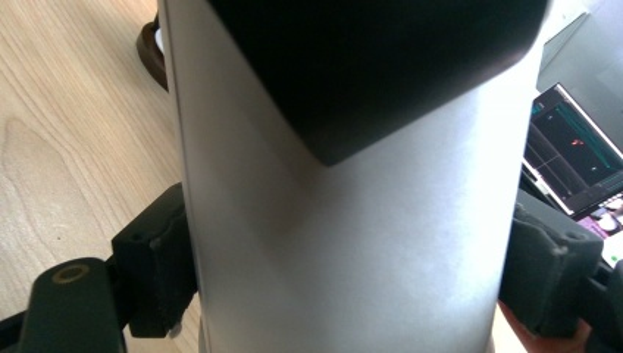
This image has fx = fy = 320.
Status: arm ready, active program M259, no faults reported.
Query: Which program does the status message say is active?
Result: M259
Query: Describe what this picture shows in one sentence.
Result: A large, smooth silver-grey object fills the middle of the view between black gripper fingers, with a light wood surface on the left and a dark screen on the right.
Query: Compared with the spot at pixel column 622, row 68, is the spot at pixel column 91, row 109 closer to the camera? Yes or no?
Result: Yes.
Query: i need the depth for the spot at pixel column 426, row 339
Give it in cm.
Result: Relative to the camera, the spot at pixel column 426, row 339 sits at a depth of 6.0 centimeters.
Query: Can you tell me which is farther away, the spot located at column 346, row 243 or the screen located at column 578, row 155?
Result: In this photo, of the spot located at column 346, row 243 and the screen located at column 578, row 155, the more distant one is the screen.
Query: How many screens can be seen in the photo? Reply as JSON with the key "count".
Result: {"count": 1}
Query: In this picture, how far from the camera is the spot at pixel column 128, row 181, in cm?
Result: The spot at pixel column 128, row 181 is at a depth of 16.4 centimeters.
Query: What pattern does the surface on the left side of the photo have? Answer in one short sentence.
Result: It has a light wood-grain pattern.
